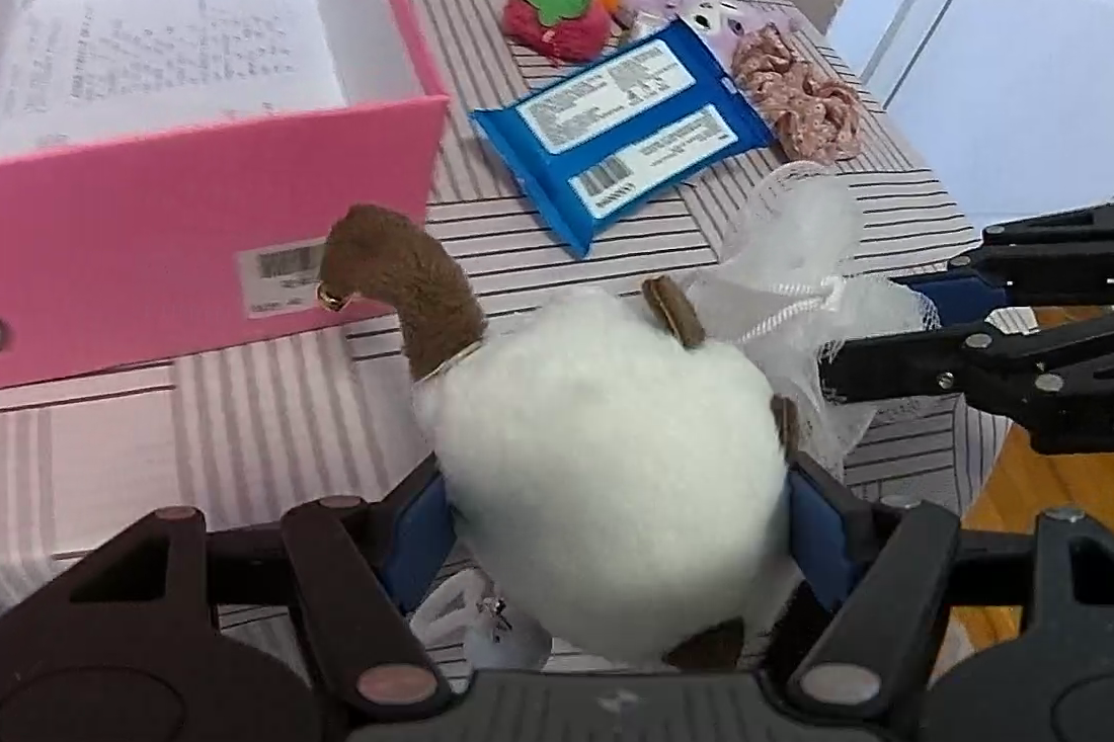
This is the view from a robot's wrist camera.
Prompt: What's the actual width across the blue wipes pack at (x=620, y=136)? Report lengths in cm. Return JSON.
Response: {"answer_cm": 7}

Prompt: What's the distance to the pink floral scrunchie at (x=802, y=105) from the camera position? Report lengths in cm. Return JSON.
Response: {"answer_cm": 43}

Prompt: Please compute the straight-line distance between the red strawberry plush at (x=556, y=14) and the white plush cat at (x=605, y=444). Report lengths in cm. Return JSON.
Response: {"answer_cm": 35}

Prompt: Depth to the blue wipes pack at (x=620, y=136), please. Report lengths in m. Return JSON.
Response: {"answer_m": 0.36}

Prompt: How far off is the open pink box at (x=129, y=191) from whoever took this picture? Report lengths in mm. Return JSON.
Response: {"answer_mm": 185}

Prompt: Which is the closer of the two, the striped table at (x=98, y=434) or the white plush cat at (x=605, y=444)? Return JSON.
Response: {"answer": "white plush cat"}

